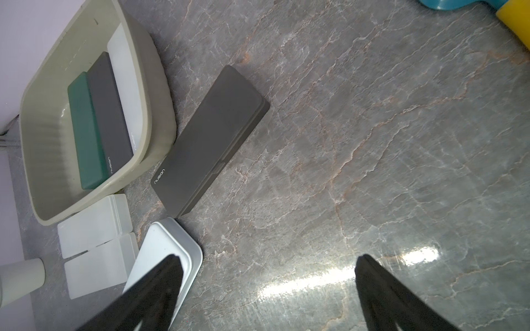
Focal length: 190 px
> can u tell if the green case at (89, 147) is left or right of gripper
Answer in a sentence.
To reach the green case at (89, 147), the hand has to go left.
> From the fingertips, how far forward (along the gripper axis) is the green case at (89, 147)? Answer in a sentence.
Projected onto the approach axis, the distance from the fingertips to the green case at (89, 147) comes to 23.0 cm.
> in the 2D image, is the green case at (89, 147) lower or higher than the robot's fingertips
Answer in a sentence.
The green case at (89, 147) is higher in the 2D image.
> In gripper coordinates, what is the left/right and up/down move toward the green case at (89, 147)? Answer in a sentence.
To line the gripper up with the green case at (89, 147) in its own frame, it should move 30.6 cm left and 3.5 cm down.
